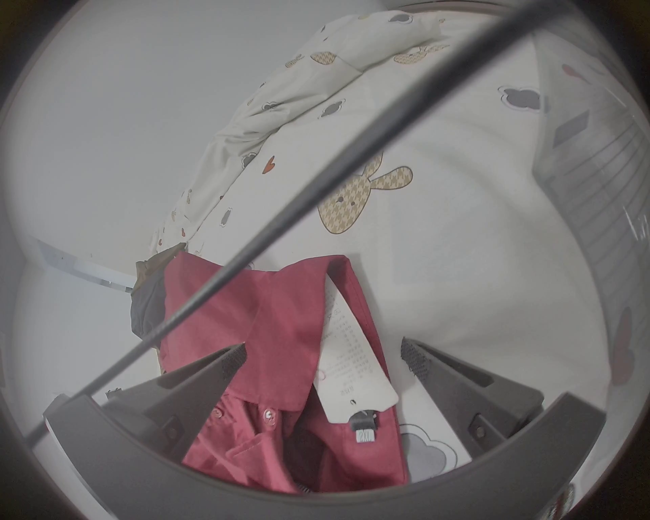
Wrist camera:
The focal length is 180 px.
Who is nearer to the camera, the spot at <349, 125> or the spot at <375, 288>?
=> The spot at <375, 288>.
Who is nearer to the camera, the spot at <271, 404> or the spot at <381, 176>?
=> The spot at <271, 404>.
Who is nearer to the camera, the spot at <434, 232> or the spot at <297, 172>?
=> The spot at <434, 232>.
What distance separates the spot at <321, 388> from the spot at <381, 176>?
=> Around 14.8 centimetres.
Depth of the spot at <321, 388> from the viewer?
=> Around 9.2 centimetres.
